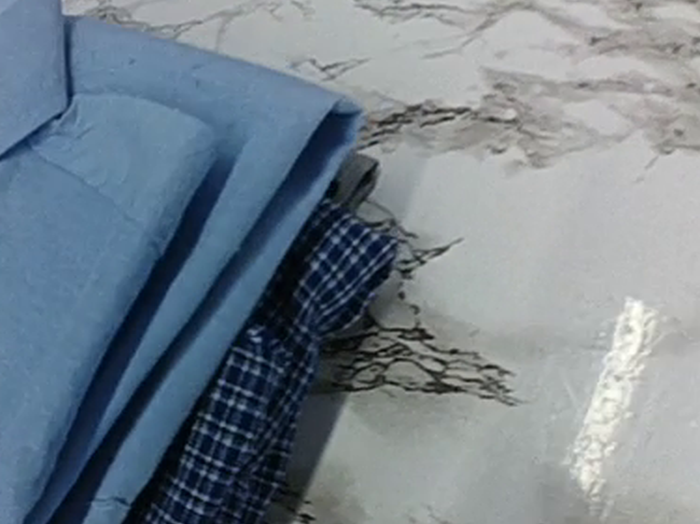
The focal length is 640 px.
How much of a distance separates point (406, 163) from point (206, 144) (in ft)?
0.374

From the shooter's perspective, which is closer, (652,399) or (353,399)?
(652,399)

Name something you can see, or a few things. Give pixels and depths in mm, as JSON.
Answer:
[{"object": "checked shirt", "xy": [221, 513], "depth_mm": 155}]

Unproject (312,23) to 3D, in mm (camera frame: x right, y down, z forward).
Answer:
(-14, -107, 276)

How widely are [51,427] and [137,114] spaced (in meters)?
0.078

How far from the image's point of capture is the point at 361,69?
0.258m

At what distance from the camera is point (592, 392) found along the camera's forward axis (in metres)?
0.188

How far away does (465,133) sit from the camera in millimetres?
233

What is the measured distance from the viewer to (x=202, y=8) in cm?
30.4

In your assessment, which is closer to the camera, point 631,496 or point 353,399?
point 631,496

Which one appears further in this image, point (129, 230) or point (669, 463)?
point (669, 463)

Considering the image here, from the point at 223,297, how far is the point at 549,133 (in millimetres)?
137

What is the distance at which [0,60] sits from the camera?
165mm

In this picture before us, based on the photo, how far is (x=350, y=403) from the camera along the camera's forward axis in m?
0.211

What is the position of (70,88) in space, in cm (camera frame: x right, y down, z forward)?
(-8.1, -5.3, 17.3)

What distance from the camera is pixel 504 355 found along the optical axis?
20.1cm

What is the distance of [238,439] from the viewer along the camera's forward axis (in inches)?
5.77

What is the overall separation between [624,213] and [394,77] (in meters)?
0.104
